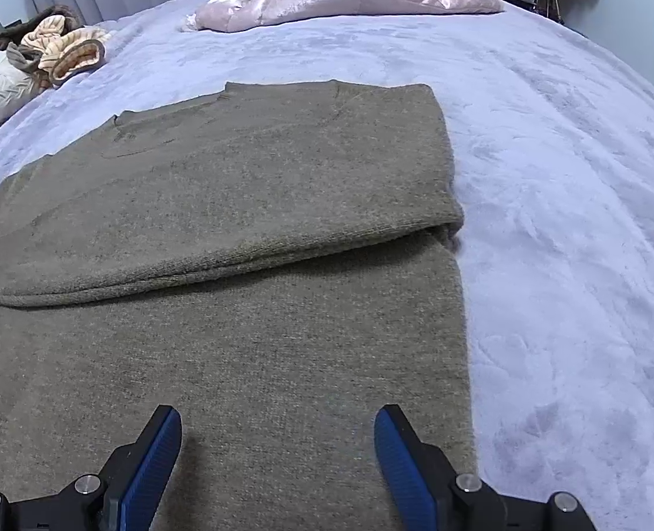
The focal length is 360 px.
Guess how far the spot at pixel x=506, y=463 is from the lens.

104 millimetres.

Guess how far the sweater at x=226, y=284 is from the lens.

164 millimetres.

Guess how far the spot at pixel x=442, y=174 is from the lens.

171 millimetres.

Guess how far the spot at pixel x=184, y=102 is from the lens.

324 millimetres.

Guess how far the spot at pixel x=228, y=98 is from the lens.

301 millimetres.

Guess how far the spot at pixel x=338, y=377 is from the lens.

132 millimetres.

